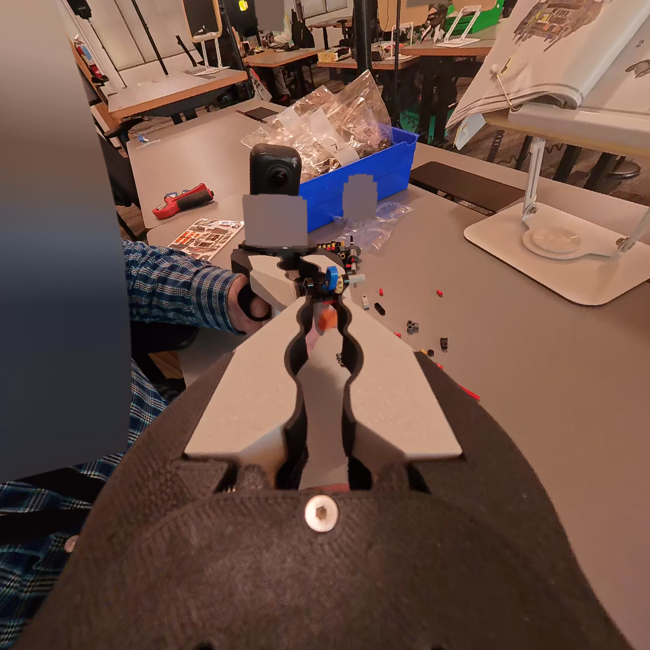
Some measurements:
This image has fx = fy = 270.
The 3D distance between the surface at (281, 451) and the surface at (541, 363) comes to 35.4cm.
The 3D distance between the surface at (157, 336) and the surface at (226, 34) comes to 229.5cm.
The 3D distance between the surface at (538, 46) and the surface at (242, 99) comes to 190.1cm.
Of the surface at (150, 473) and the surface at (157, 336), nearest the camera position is the surface at (150, 473).
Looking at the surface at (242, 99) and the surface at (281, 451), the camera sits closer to the surface at (281, 451).
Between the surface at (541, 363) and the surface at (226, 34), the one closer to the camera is the surface at (541, 363).
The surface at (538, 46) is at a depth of 31.8cm.
